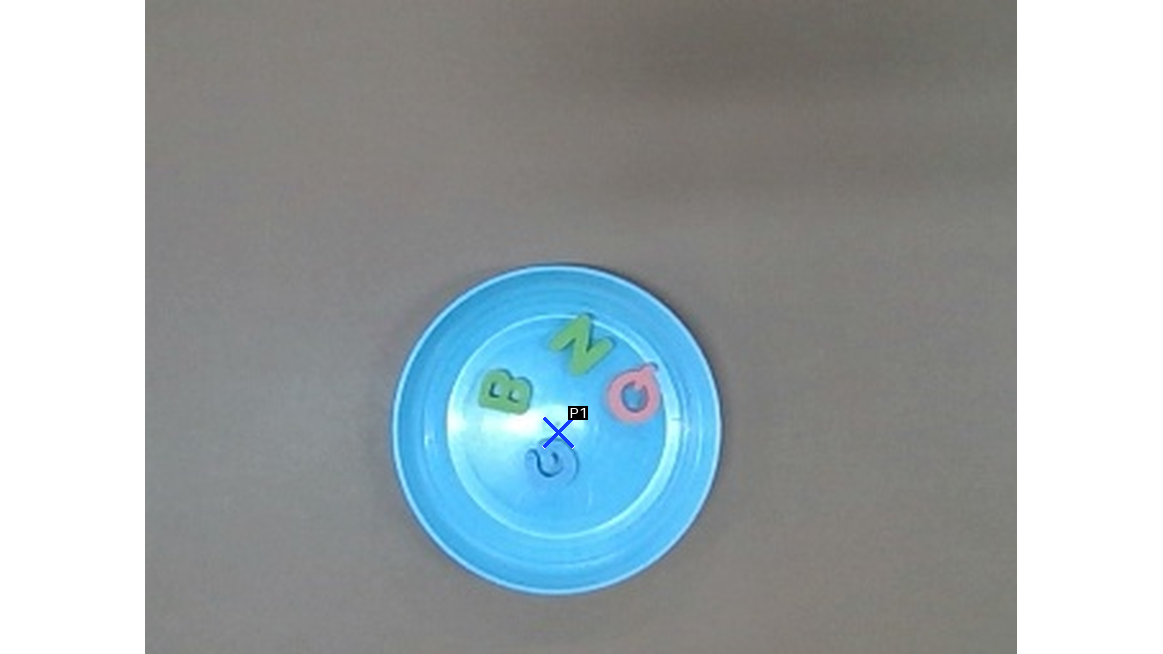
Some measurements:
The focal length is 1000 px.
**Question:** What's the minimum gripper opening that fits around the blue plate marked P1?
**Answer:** 199 mm.

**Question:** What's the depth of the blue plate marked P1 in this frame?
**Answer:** 619 mm.

